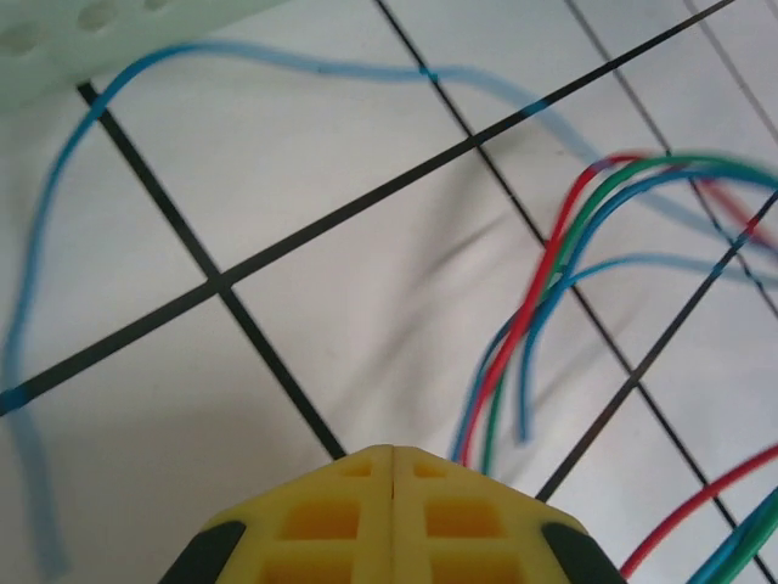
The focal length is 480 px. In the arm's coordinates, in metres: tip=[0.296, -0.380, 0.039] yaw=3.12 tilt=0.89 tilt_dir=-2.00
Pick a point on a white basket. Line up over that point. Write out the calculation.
White basket: pixel (57, 43)
Where the gripper would land: (343, 468)
Offset right in the picture ≈ -0.073 m
Offset up in the picture ≈ 0.081 m
Picture right, in the arm's axes = (cos(yaw), sin(yaw)) = (cos(3.12), sin(3.12)) = (-1.000, 0.022)
Picture up, in the arm's axes = (-sin(yaw), cos(yaw)) = (-0.022, -1.000)
Move = offset right × picture right + offset up × picture up = -0.073 × (-1.000, 0.022) + 0.081 × (-0.022, -1.000) = (0.071, -0.083) m
New position = tip + move = (0.296, -0.380) + (0.071, -0.083) = (0.367, -0.463) m
Distance to move = √(0.071² + (-0.083)²) = 0.109 m
Lined up already (within 0.02 m)? 0.109 ≥ 0.02, so no
